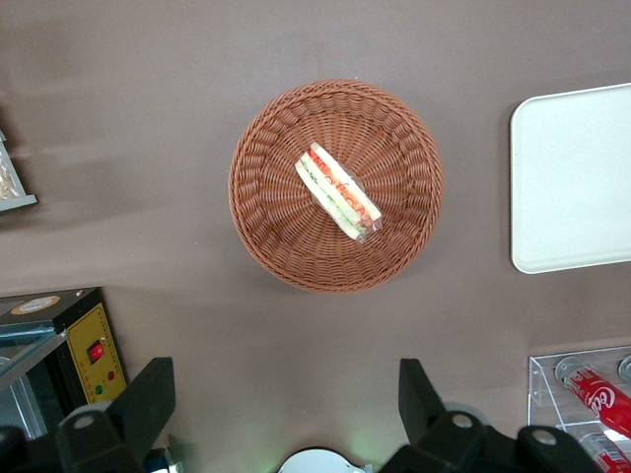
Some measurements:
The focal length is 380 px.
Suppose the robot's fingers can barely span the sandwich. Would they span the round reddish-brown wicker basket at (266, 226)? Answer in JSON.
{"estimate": "no"}

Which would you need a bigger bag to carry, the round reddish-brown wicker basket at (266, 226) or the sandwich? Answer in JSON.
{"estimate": "the round reddish-brown wicker basket"}

